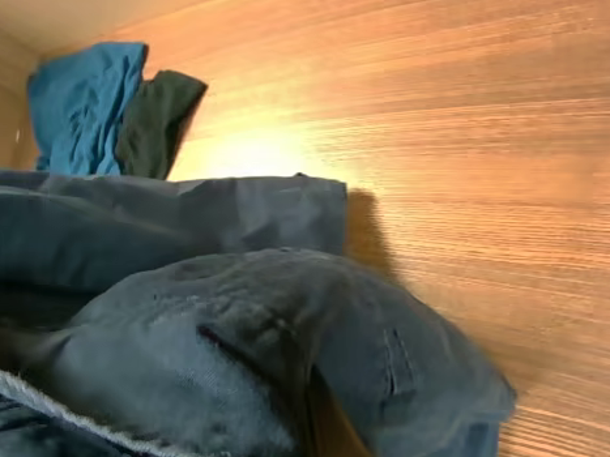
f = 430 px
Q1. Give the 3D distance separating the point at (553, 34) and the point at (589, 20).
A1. The point at (589, 20) lies at a distance from the point at (553, 34) of about 30 mm.

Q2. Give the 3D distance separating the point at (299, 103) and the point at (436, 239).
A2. The point at (436, 239) lies at a distance from the point at (299, 103) of about 244 mm.

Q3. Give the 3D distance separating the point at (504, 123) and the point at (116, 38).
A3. The point at (116, 38) lies at a distance from the point at (504, 123) of about 703 mm.

